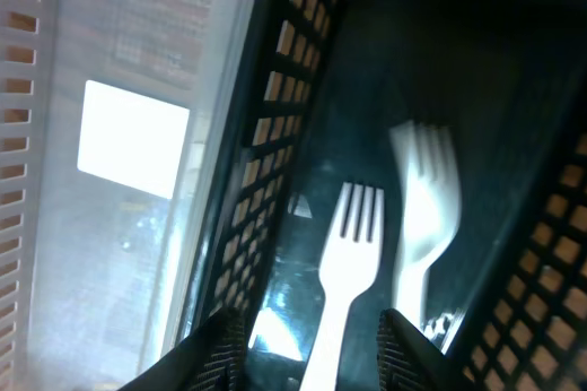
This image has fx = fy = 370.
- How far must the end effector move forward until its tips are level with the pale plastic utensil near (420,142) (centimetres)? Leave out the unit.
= 8.3
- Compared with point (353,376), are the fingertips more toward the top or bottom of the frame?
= top
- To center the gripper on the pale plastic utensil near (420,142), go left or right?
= right
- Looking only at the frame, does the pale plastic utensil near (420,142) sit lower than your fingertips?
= no
